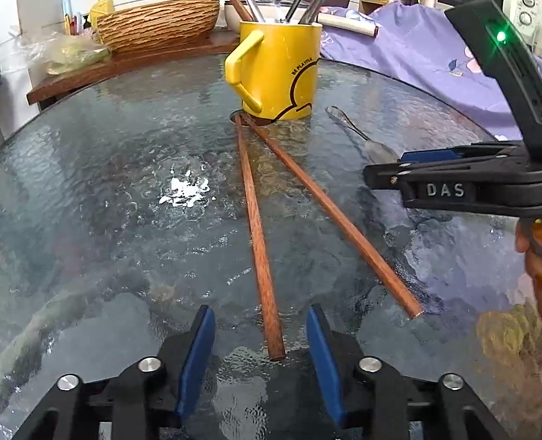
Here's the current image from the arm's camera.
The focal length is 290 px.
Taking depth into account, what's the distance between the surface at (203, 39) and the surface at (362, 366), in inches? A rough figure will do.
Roughly 36 inches.

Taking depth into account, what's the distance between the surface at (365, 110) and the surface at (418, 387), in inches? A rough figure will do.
Roughly 13 inches.

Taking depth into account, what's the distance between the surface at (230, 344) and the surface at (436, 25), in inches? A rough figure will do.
Roughly 44 inches.

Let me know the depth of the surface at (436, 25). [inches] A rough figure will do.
Roughly 27 inches.

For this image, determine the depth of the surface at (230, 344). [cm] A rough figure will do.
Roughly 12 centimetres.

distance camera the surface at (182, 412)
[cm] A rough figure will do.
Roughly 6 centimetres.

